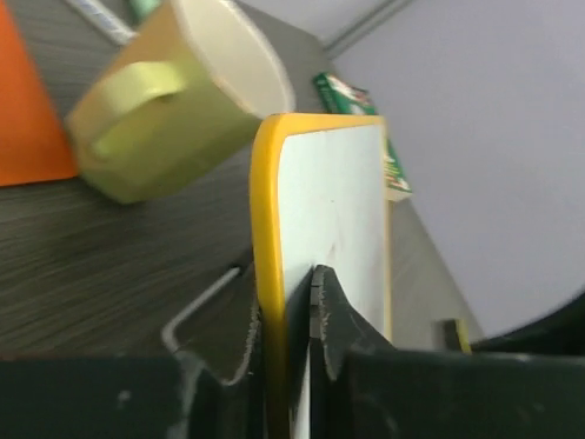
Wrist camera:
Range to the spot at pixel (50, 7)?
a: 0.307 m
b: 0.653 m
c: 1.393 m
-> a
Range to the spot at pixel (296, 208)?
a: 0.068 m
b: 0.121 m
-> b
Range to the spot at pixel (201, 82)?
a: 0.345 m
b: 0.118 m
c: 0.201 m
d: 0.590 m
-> c
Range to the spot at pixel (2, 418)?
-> 0.032 m
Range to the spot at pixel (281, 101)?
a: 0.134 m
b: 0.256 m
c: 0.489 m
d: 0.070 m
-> b
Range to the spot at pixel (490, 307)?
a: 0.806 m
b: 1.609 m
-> a
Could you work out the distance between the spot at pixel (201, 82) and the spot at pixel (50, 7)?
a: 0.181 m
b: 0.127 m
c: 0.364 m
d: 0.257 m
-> a
